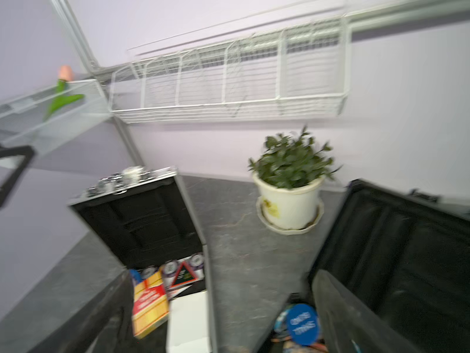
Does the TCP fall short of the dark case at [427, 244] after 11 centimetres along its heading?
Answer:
Yes.
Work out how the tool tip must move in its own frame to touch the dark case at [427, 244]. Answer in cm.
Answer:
31.3 to the right / 14.2 down / 16.4 forward
